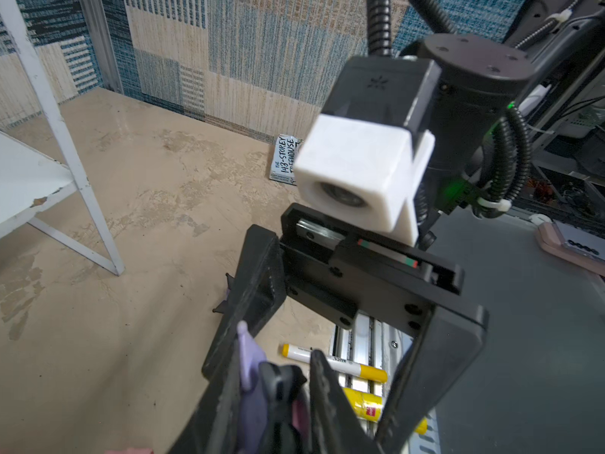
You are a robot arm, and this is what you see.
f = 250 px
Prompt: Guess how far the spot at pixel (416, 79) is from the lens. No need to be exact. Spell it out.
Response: seven centimetres

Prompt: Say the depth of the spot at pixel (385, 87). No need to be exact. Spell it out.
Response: eight centimetres

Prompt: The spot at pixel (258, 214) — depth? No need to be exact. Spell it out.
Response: forty-eight centimetres

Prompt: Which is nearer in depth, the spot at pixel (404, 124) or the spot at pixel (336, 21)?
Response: the spot at pixel (404, 124)

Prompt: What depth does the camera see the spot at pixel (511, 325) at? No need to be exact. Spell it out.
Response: forty-seven centimetres

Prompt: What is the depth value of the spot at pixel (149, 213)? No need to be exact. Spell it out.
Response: forty-two centimetres

